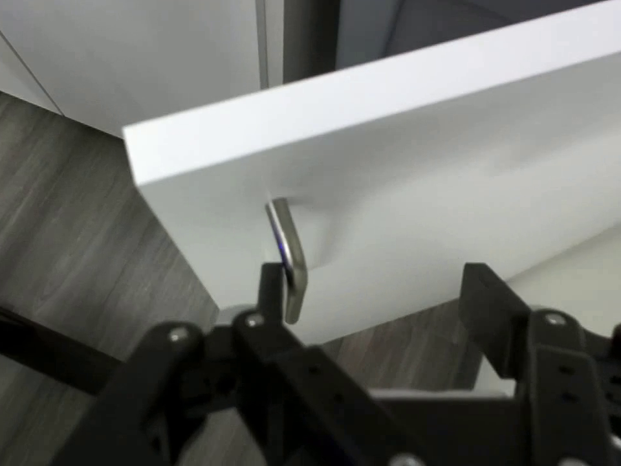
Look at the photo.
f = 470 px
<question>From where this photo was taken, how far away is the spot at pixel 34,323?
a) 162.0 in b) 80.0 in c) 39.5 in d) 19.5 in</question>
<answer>c)</answer>
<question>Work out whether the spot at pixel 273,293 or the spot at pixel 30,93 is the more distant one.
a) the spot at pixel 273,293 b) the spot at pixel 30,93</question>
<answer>b)</answer>
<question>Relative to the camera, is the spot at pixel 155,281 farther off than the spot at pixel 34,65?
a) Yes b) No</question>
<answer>a)</answer>
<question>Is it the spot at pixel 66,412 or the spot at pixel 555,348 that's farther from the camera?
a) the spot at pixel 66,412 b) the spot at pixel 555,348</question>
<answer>a)</answer>
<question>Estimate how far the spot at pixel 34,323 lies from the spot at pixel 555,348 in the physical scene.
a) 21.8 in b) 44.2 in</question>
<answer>b)</answer>
